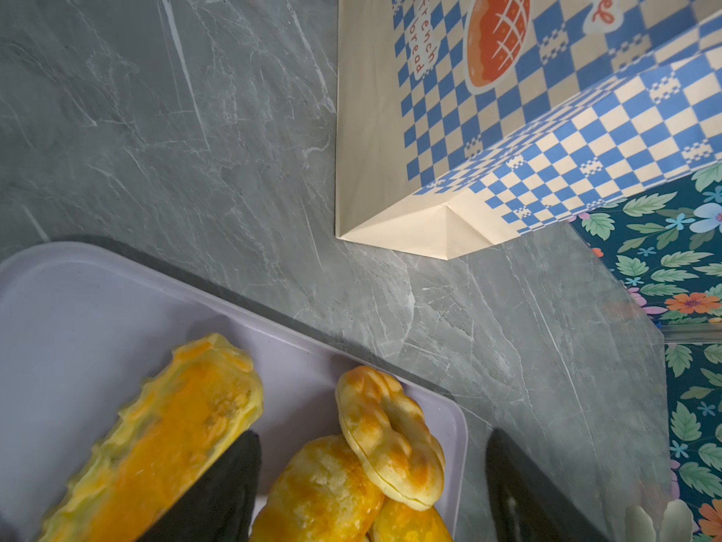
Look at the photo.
Operator: For the lilac tray @ column 76, row 320 and the smooth yellow bun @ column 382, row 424, which is closer to the gripper's fingertips?
Robot: the smooth yellow bun
Operator: Seen from the wrist camera, is moving the paper bag @ column 518, row 111 toward the lilac tray @ column 76, row 320 a move to the right or to the left?
Robot: left
Operator: If the robot picked up the paper bag @ column 518, row 111, which way would it have to carry it in the image to reach the lilac tray @ column 76, row 320, down or up?
Robot: down
Operator: Does a forward move of 40 mm take the gripper's fingertips past the paper bag @ column 518, row 111? (yes/no)
Robot: no
